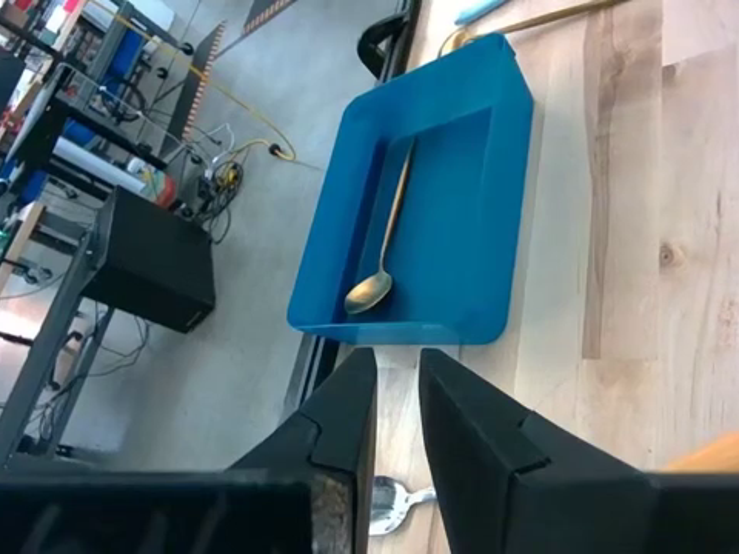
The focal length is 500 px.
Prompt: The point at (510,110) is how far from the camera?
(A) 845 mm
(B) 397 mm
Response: B

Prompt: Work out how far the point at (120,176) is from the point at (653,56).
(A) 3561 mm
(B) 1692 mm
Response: A

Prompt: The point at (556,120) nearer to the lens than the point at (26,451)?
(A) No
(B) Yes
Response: B

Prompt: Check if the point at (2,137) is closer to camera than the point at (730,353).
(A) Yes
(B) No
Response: B

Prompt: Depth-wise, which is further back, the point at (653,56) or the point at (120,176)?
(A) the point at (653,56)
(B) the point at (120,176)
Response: B

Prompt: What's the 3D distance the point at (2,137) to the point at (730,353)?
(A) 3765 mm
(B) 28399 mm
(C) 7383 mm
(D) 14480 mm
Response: A

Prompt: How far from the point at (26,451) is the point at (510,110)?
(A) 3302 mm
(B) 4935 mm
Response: A

